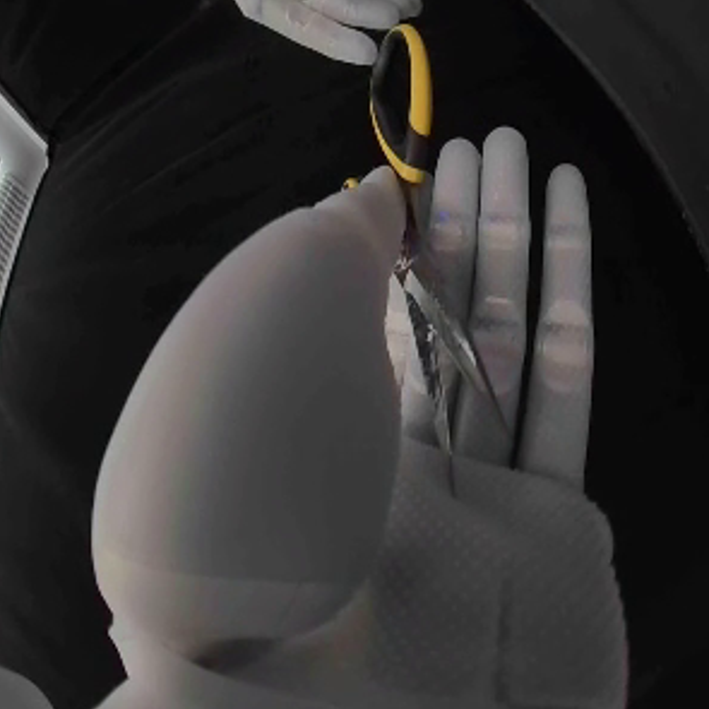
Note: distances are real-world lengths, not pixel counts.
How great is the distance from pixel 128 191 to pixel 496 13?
0.99m

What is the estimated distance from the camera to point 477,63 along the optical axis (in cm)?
51.0

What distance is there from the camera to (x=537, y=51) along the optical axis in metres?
0.48

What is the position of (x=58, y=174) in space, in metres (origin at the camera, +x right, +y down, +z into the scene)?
(-1.167, -0.508, 0.865)

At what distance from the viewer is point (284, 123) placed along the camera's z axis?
582mm

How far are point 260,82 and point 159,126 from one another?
34.0 centimetres

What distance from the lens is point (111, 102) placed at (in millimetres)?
876

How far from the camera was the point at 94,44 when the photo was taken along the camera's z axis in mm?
734

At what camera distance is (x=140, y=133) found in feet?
2.43

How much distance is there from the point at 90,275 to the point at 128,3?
2.743 ft

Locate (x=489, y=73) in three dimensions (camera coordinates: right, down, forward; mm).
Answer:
(271, -416, 498)

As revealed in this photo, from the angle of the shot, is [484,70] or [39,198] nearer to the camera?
[484,70]

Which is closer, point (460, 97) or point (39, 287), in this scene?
point (460, 97)

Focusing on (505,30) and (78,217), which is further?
(78,217)

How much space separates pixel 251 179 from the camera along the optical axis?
0.57 metres

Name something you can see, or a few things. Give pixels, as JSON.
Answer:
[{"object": "yellow handle", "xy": [402, 102]}, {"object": "blades", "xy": [433, 349]}]

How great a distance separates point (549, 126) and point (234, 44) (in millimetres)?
856

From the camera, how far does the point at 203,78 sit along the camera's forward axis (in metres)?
0.72
